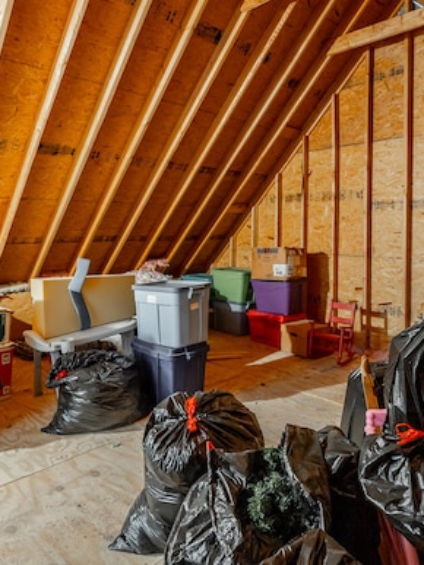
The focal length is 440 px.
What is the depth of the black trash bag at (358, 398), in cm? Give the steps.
Edge pixels: (369, 361), (357, 446)
True size ≈ 39.2 cm
Apparent size = sqrt((369 - 357)^2 + (446 - 361)^2) = 86 px
Depth = focal length * true size / apparent size = 440 * 39.2 / 86 = 200.6 cm
